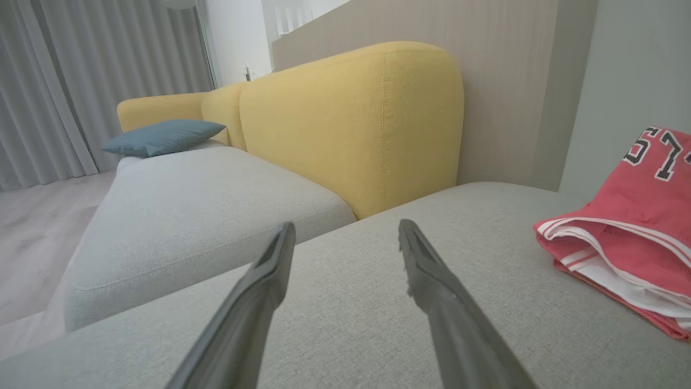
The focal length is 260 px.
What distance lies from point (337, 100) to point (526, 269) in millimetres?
528

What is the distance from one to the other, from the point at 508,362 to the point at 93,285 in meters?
0.55

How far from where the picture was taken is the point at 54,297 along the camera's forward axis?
2.871 ft

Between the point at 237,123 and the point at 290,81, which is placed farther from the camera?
the point at 237,123

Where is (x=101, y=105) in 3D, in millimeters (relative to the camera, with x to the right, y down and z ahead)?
(-2553, -1064, 2644)

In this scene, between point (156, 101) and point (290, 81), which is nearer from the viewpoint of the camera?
point (290, 81)

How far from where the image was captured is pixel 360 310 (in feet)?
0.80

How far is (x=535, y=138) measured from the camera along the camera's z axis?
59.9 cm

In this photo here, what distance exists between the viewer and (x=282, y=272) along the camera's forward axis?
0.271ft

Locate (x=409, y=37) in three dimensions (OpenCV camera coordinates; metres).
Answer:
(0.194, -0.514, 0.787)

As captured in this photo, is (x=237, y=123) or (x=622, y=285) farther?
(x=237, y=123)

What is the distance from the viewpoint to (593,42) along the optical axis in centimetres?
60.5

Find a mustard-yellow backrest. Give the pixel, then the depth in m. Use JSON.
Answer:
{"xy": [351, 125], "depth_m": 0.616}

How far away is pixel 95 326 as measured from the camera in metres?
0.27

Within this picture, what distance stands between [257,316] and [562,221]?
12.18 inches

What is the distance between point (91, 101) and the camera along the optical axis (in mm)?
2587

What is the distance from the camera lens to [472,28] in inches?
24.99

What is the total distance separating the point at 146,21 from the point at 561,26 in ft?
12.07
